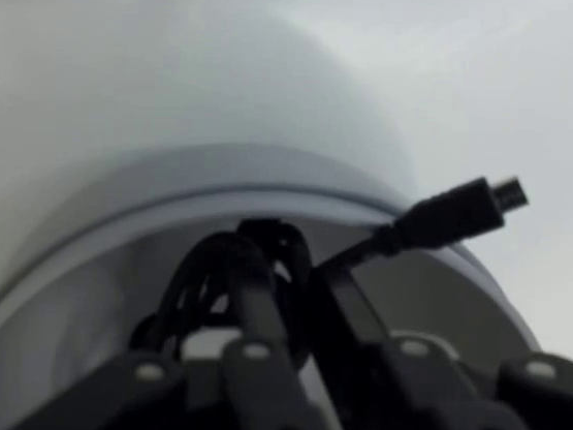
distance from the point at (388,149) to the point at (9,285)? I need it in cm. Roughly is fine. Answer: about 14 centimeters
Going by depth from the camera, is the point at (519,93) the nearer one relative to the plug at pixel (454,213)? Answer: no
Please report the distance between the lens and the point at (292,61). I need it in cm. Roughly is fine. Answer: about 24 centimeters
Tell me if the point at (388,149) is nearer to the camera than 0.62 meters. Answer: yes
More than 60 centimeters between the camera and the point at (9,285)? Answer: no
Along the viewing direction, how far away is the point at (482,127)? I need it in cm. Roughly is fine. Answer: about 27 centimeters
